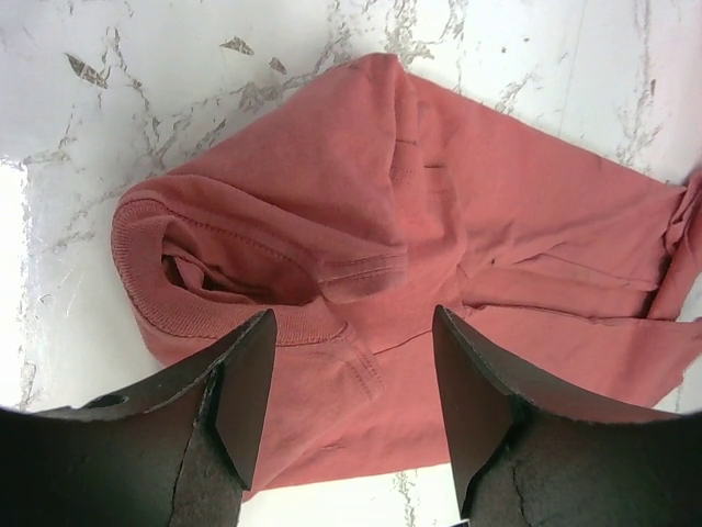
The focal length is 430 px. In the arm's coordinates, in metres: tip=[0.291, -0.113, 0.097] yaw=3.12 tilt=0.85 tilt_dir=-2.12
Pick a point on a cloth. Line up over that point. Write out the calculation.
Cloth: at (384, 198)
Going straight down, the gripper lands at: (296, 289)
Offset right in the picture ~ 0.038 m
Offset up in the picture ~ 0.040 m
Picture right, in the arm's axes = (cos(yaw), sin(yaw)) = (cos(3.12), sin(3.12)) = (-1.000, 0.022)
Picture up, in the arm's axes = (-sin(yaw), cos(yaw)) = (-0.022, -1.000)
Move = offset right * picture right + offset up * picture up = 0.038 * (-1.000, 0.022) + 0.040 * (-0.022, -1.000) = (-0.039, -0.039) m
Goal = tip + move = (0.291, -0.113) + (-0.039, -0.039) = (0.252, -0.152) m
Length of the move = sqrt((-0.039)**2 + (-0.039)**2) = 0.055 m
Already lined up (within 0.02 m)? 0.055 >= 0.02, so no
